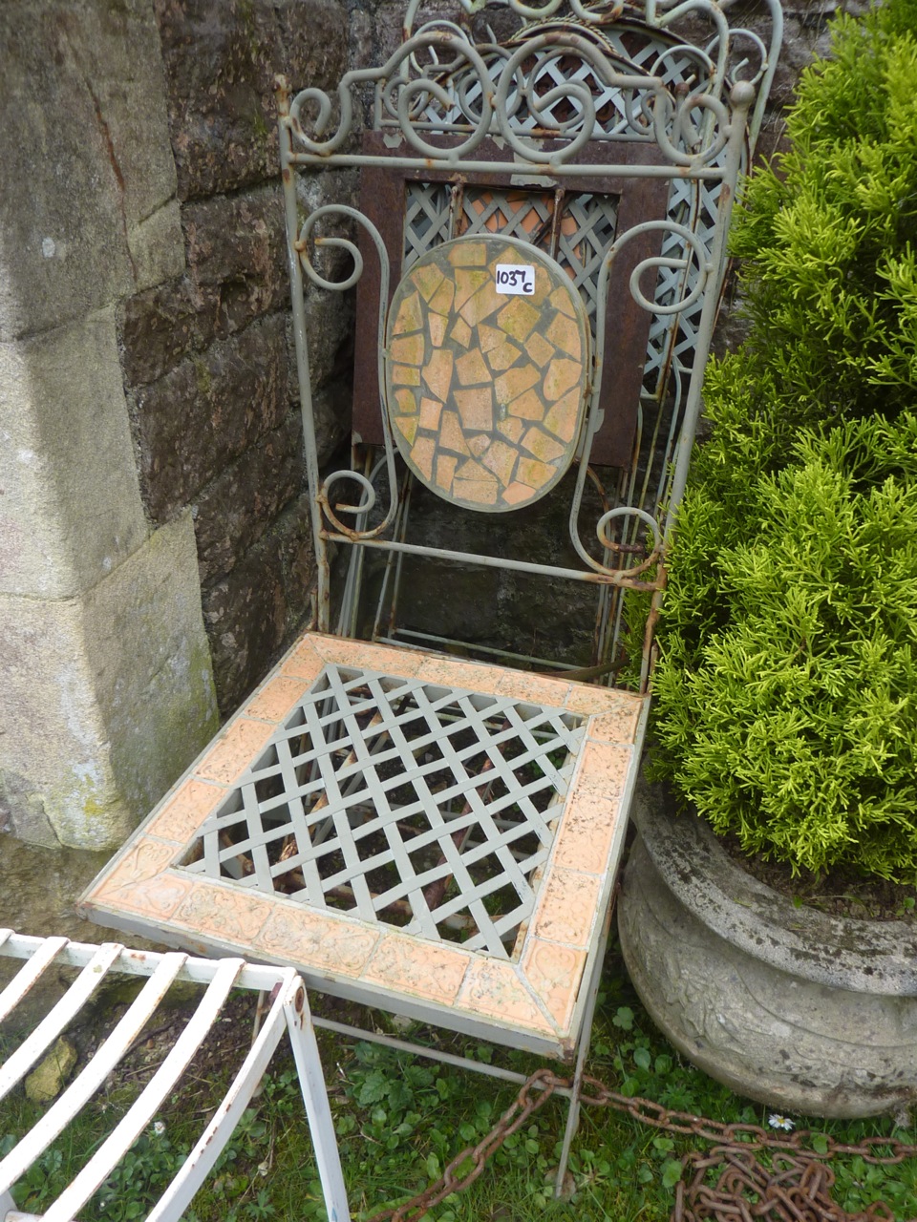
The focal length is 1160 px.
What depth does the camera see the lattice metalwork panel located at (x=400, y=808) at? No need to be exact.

90 centimeters

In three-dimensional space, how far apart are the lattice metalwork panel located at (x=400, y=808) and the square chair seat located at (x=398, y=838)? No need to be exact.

3 centimeters

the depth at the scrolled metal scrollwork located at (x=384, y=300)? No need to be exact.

96 centimeters

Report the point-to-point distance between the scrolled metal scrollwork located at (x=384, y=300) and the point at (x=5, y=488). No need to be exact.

34 centimeters

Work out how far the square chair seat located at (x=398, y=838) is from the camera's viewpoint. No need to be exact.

88 centimeters

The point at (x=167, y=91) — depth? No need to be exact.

87 centimeters

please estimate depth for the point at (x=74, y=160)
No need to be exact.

79 centimeters

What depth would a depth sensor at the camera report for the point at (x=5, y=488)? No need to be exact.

81 centimeters

